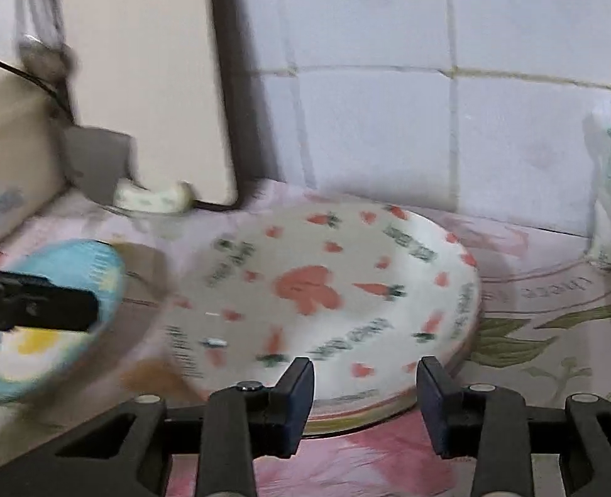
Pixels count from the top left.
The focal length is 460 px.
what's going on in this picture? a black gripper is reaching toward a white plate with red hearts and carrots, on a floral-patterned surface in front of a white tiled wall.
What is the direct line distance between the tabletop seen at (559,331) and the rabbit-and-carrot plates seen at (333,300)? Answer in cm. Just about 15.6 centimetres.
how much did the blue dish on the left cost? can't tell from the photo
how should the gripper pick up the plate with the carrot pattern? pinch it gently by the rim and keep it level so it doesn't slip or chip.
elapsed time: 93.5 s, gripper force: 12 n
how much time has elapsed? 93.5 seconds have elapsed.
